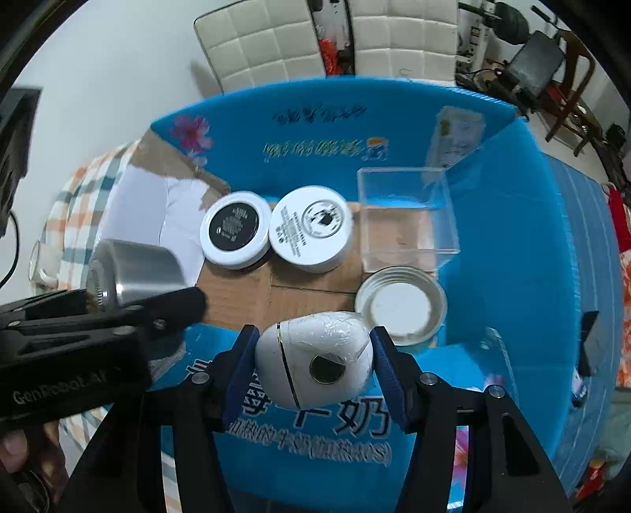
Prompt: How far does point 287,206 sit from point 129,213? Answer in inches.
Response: 5.7 in.

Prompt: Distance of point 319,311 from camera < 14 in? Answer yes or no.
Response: Yes.

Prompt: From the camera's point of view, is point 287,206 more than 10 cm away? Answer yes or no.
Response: Yes.

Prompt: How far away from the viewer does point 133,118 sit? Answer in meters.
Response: 0.496 m.

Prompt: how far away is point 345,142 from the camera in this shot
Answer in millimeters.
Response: 171 mm.

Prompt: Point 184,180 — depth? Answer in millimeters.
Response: 210 mm.

